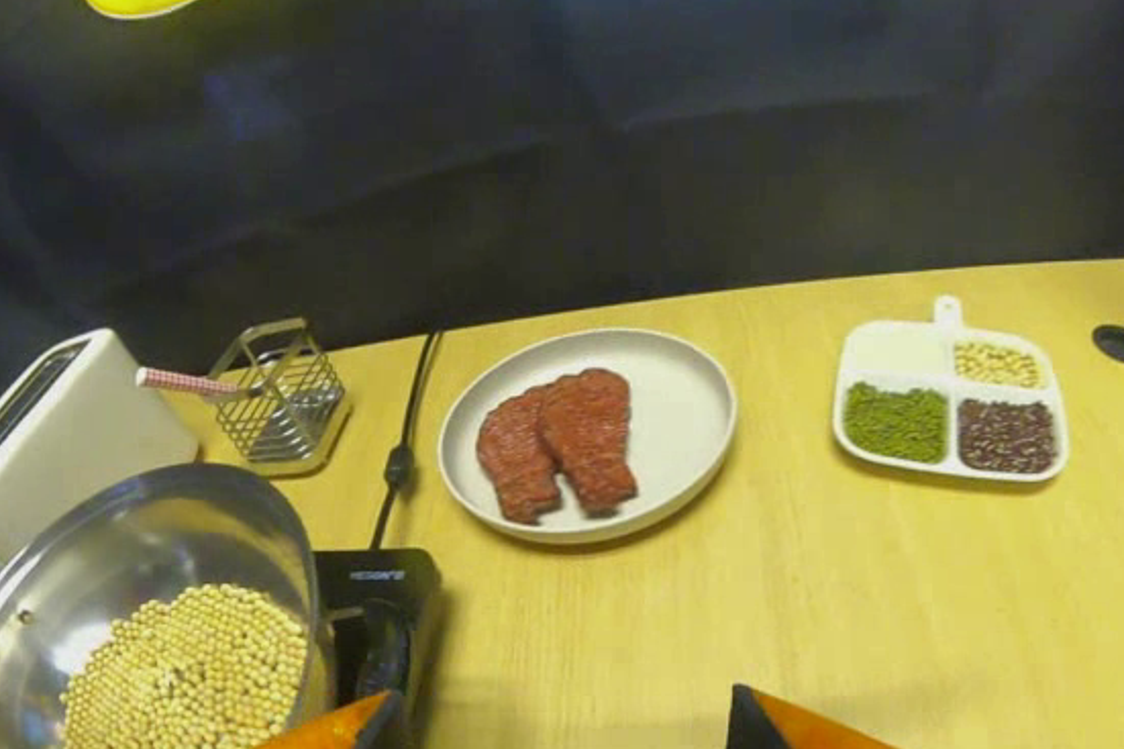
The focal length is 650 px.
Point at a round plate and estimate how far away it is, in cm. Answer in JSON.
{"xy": [676, 380], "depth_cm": 48.1}
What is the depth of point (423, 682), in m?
0.343
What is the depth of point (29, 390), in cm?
43.2
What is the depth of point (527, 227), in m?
0.568
